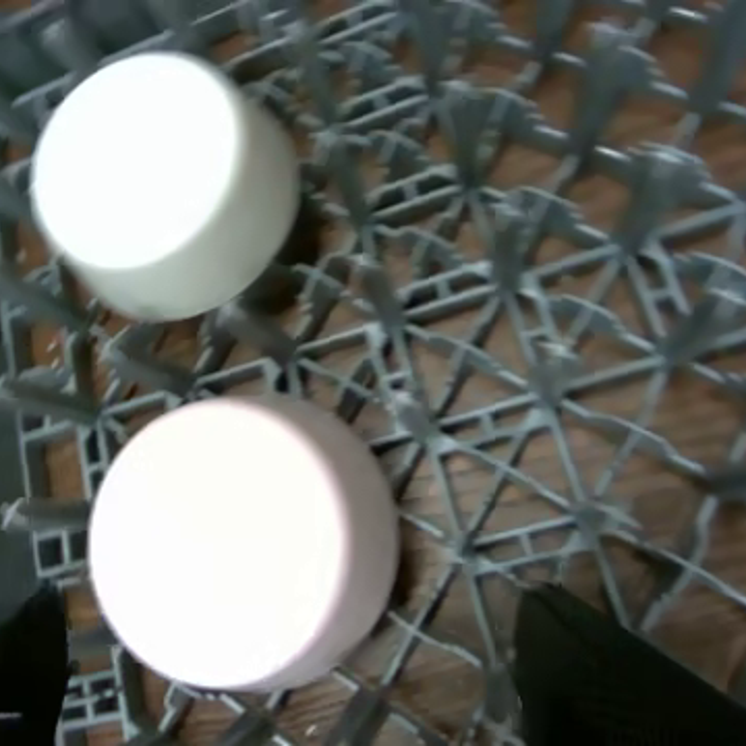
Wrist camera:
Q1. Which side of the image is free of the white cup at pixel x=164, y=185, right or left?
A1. Right

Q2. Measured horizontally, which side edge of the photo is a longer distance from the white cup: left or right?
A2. Right

